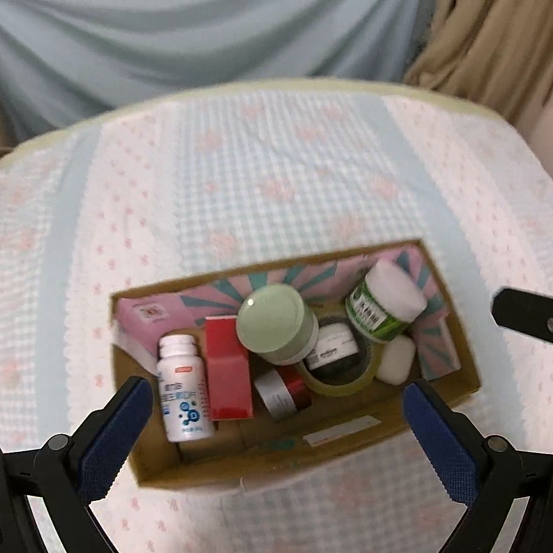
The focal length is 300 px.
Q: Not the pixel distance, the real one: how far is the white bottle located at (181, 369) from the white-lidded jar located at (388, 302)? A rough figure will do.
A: A string stretched from the white bottle located at (181, 369) to the white-lidded jar located at (388, 302) would measure 8 inches.
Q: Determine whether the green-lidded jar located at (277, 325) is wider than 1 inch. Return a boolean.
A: True
